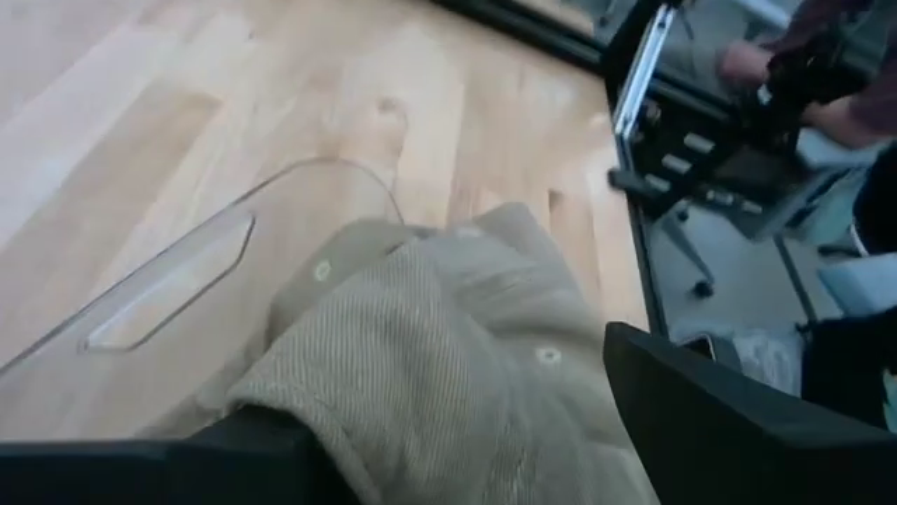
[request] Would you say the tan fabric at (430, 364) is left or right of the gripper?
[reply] left
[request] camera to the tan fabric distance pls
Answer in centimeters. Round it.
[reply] 10
